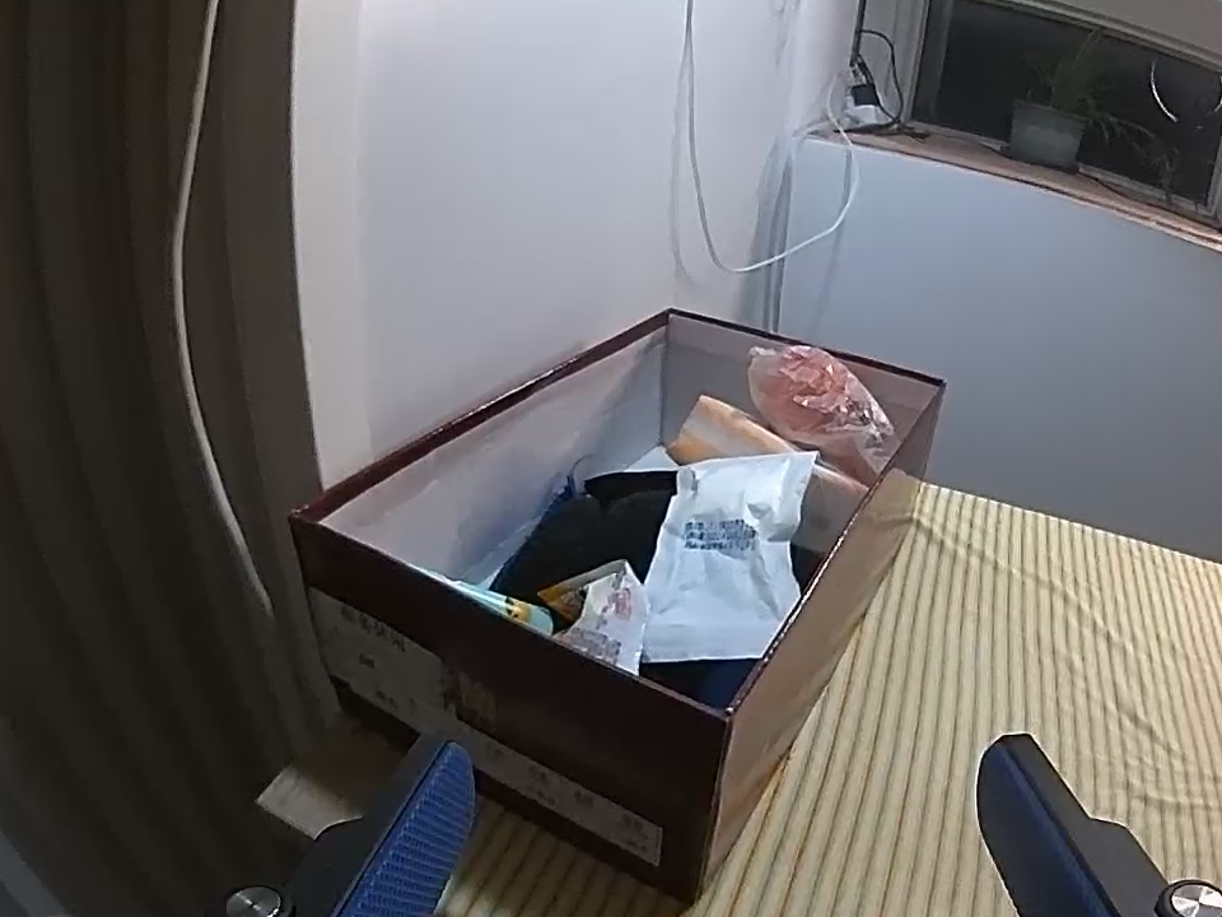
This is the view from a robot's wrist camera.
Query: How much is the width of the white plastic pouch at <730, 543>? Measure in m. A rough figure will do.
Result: Around 0.06 m, I'd say.
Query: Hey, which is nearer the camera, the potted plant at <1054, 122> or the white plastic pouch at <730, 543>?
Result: Pretty sure it's the white plastic pouch.
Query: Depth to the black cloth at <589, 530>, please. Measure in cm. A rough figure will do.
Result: The depth is 38 cm.
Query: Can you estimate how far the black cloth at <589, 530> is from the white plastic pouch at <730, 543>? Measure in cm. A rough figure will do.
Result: Around 7 cm, point to point.
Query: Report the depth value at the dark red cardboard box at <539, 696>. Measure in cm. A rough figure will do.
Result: About 24 cm.
